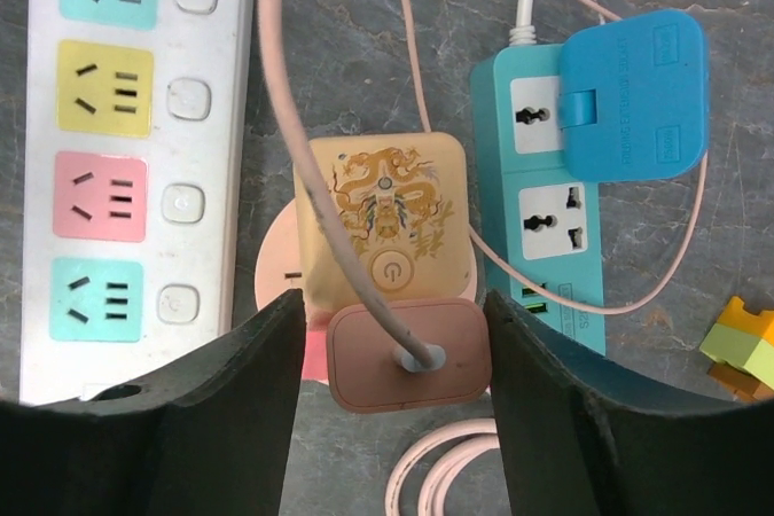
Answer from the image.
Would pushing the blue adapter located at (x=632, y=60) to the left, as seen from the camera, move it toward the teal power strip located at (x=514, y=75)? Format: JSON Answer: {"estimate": "yes"}
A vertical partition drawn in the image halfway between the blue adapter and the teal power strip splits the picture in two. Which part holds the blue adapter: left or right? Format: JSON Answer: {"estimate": "right"}
